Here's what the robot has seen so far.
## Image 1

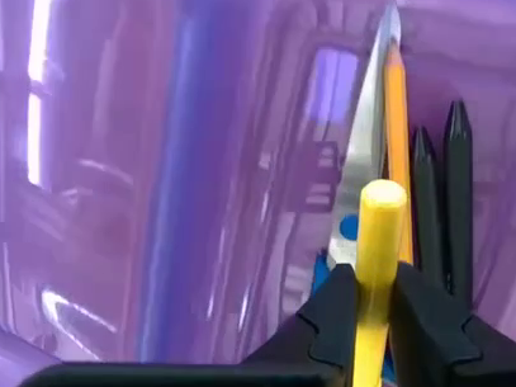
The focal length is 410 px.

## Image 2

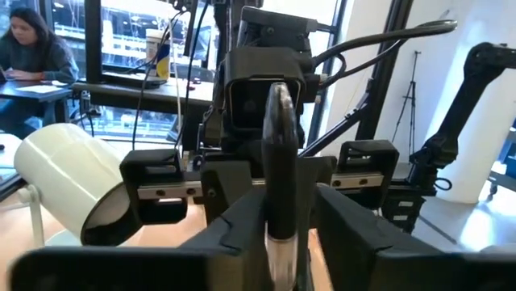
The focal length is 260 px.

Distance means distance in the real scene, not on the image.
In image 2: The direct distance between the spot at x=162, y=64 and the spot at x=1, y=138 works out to two thousand two hundred eighty-two millimetres.
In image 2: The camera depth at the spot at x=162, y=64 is one thousand one hundred sixteen millimetres.
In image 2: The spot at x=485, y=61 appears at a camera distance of five hundred ninety-five millimetres.
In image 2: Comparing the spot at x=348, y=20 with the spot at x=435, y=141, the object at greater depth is the spot at x=348, y=20.
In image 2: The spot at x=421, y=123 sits three thousand four hundred ninety-one millimetres from the camera.
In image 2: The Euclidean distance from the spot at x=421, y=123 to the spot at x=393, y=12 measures three thousand four hundred fifty-six millimetres.
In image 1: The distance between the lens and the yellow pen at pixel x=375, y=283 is ninety millimetres.
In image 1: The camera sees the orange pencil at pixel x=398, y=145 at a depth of one hundred thirty-seven millimetres.
